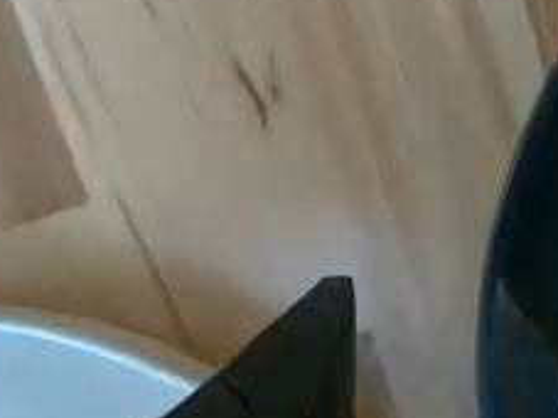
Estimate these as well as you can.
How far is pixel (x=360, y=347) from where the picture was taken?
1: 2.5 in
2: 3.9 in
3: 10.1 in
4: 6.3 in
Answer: 4: 6.3 in
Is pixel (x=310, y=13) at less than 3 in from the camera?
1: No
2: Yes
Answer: 1: No
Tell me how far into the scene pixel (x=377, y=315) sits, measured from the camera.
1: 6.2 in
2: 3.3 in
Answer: 1: 6.2 in
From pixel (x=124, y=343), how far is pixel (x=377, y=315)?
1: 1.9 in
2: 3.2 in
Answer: 1: 1.9 in
